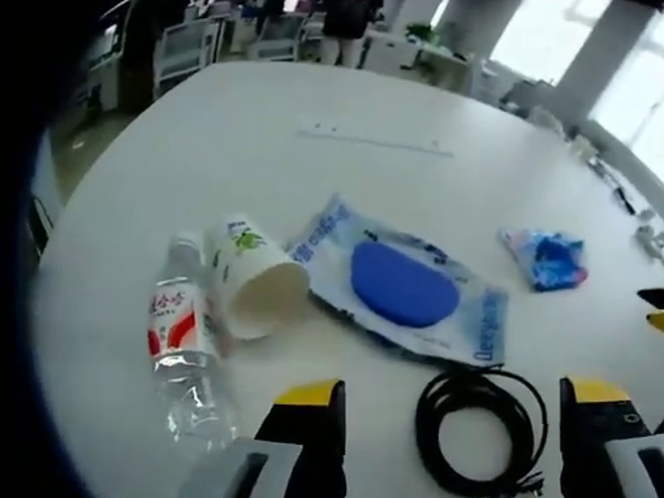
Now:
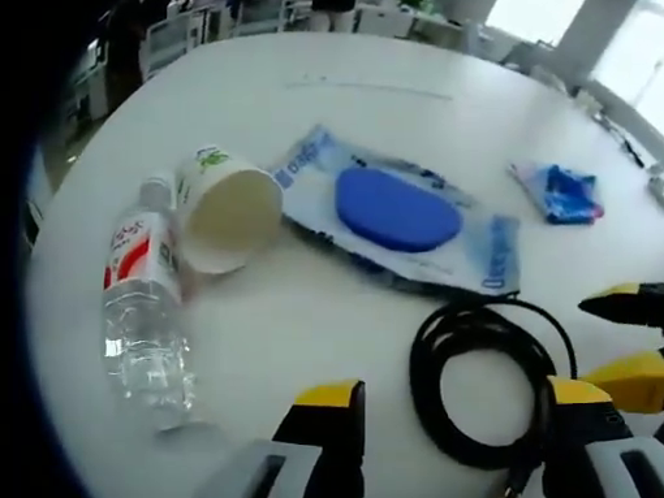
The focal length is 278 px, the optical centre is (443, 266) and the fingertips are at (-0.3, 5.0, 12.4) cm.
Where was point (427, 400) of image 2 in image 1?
[430, 447]
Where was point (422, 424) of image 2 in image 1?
[425, 466]
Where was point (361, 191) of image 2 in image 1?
[374, 268]
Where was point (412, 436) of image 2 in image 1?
[416, 473]
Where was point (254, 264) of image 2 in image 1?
[283, 331]
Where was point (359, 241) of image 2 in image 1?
[374, 317]
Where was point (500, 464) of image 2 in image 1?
[483, 494]
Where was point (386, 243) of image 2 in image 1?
[395, 319]
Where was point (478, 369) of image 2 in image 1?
[470, 423]
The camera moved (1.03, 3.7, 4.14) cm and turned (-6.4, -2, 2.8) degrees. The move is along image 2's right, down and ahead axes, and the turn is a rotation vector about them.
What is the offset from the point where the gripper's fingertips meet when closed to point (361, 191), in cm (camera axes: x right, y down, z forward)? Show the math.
Same point in image 1: (374, 268)
Lens distortion: too large to triangulate
Depth by eye ≈ 21.0 cm
Right of the camera ≈ -6.6 cm
Down from the camera ≈ -6.0 cm
From the fingertips = (right, down, depth) − fingertips = (-6.6, -6.0, 21.0) − (-0.3, 5.0, 12.4) = (-6.3, -11.0, 8.6) cm
Between the fingers? no
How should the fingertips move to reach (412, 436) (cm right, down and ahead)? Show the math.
Same point in image 1: (416, 473)
Lens distortion: noticeable, but triangulation still works here
Corrected for the turn = (416, 473) rotated by (6.4, 2, -2.8) degrees = (436, 429)
Disparity in x = 436 − 412 = 24 px
Pixels from centre = 436 − 443 = -7 px
Depth = (focal length × move right − pixels from centre × move ahead) ÷ disparity = (278 × 1.03 − (-7) × 4.14) ÷ 24 = (286.34 − (-28.98)) ÷ 24 = 315.32 ÷ 24 = 13.1 cm
Right of the camera ≈ -1.7 cm
Down from the camera ≈ 9.3 cm
From the fingertips = (right, down, depth) − fingertips = (-1.7, 9.3, 13.1) − (-0.3, 5.0, 12.4) = (-1.4, 4.3, 0.7) cm
Between the fingers? no
